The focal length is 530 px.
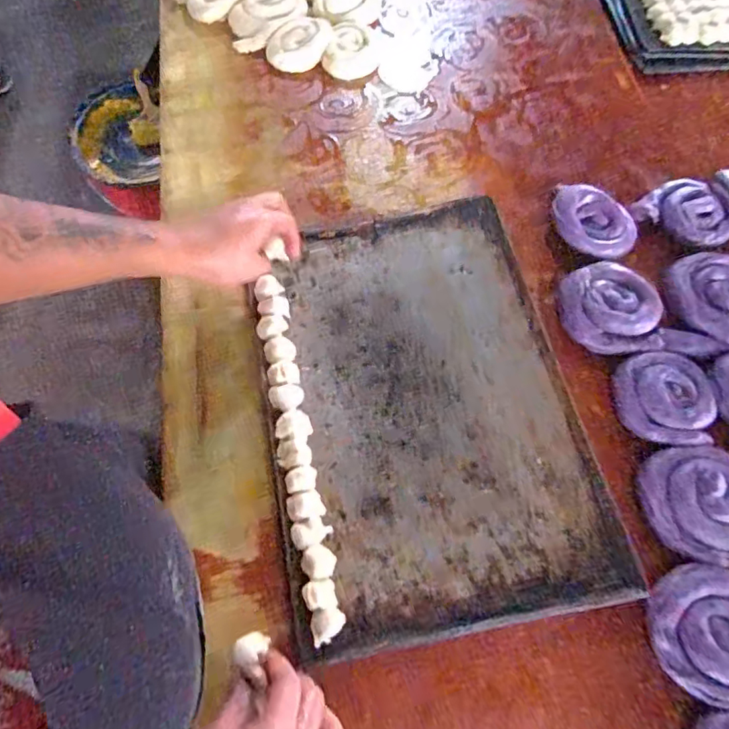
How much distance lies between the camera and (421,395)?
1.923 feet

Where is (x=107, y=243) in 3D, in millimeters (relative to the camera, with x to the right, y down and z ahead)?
(-226, -105, 428)

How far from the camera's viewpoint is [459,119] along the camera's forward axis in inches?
29.56

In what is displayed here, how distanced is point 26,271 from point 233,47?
1.732ft

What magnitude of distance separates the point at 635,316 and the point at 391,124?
401mm

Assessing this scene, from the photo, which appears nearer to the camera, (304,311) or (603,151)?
(304,311)

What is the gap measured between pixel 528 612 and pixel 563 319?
0.310 meters

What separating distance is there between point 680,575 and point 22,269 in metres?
0.671

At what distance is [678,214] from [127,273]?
67.3cm

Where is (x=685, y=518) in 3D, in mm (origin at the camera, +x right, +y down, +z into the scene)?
(314, 146, 603)

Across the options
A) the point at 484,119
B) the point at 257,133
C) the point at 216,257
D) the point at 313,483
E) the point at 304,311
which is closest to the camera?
the point at 216,257

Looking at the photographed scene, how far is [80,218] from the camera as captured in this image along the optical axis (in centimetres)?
40.5

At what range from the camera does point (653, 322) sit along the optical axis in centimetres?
66.4

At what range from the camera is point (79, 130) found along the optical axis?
2.061 feet

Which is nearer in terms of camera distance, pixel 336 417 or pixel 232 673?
pixel 232 673

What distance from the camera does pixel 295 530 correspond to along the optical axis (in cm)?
54.3

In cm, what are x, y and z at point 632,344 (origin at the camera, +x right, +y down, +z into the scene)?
(30.5, -3.0, 65.7)

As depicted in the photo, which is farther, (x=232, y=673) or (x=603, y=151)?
(x=603, y=151)

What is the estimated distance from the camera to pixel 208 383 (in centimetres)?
59.4

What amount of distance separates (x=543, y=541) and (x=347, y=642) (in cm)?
20.8

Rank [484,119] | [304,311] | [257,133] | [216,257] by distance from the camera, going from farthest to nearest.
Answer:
[484,119] > [257,133] > [304,311] > [216,257]

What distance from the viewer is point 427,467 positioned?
0.573 metres

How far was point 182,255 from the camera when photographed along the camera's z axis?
18.59 inches
